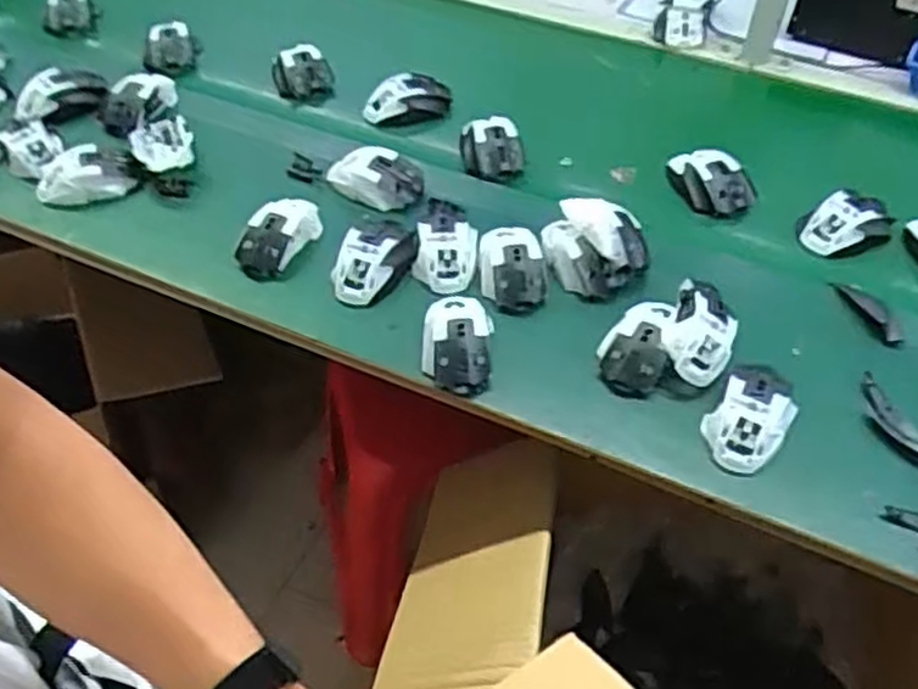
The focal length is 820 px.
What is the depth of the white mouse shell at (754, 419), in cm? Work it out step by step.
Edges: (778, 374), (720, 468)
Actual span ≈ 10.1 cm
Span in pixels = √((778 − 720)² + (468 − 374)²) = 110 px
Distance = focal length × actual span / span in pixels = 820 × 10.1 / 110 = 75.3 cm
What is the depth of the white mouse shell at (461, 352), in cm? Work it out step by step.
Edges: (458, 295), (458, 396)
Actual span ≈ 9.7 cm
Span in pixels = 396 − 295 = 101 px
Distance = focal length × actual span / span in pixels = 820 × 9.7 / 101 = 78.8 cm
